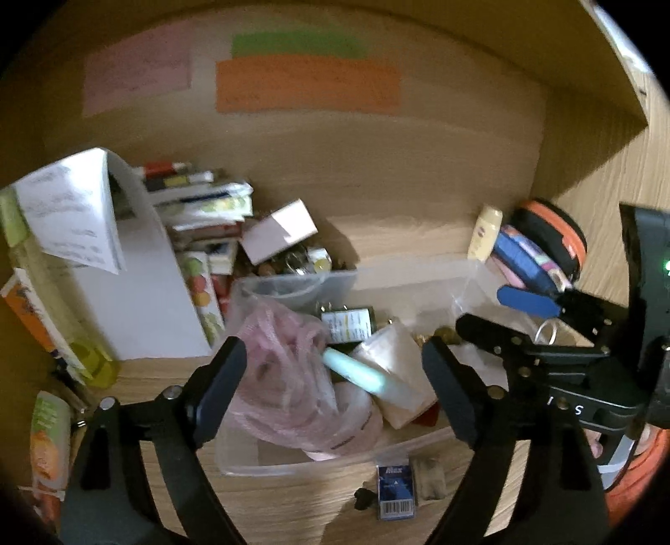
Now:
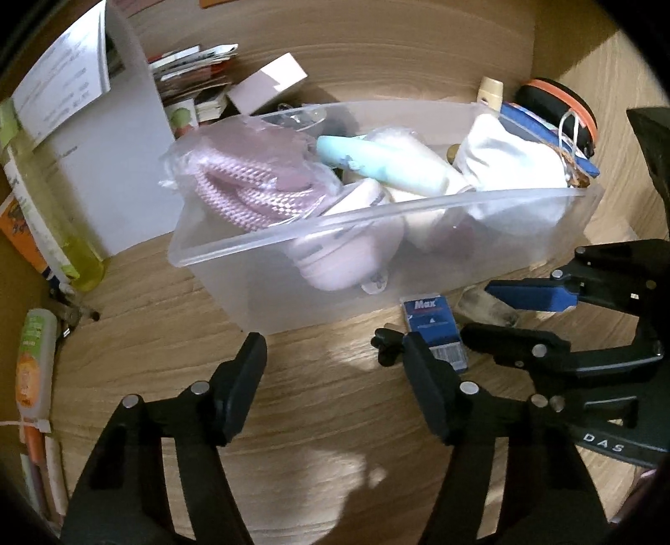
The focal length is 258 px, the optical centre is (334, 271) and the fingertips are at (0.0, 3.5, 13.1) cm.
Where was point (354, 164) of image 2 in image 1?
[352, 380]
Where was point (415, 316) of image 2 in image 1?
[385, 478]
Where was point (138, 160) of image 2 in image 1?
[154, 300]
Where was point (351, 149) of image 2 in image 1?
[350, 370]
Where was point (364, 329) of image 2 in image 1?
[344, 481]
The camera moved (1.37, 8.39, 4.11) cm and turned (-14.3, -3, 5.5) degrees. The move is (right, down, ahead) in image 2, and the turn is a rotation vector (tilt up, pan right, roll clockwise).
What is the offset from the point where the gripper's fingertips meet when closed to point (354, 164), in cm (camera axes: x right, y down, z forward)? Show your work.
Match in image 1: (352, 380)
Lens distortion: too large to triangulate
Depth by eye ≈ 12.5 cm
Right of the camera ≈ 1.1 cm
Down from the camera ≈ -5.5 cm
From the fingertips = (right, down, depth) - fingertips = (1.1, -5.5, 12.5) - (0.0, 3.5, 13.1) = (1.1, -9.0, -0.6) cm
If I closed now, would that point be between the fingertips? no
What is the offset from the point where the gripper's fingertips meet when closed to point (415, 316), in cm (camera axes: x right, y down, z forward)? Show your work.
Match in image 1: (385, 478)
Lens distortion: too large to triangulate
Depth by eye ≈ 13.3 cm
Right of the camera ≈ 4.4 cm
Down from the camera ≈ 2.4 cm
From the fingertips = (right, down, depth) - fingertips = (4.4, 2.4, 13.3) - (0.0, 3.5, 13.1) = (4.4, -1.1, 0.2) cm
If I closed now, would that point be between the fingertips? maybe
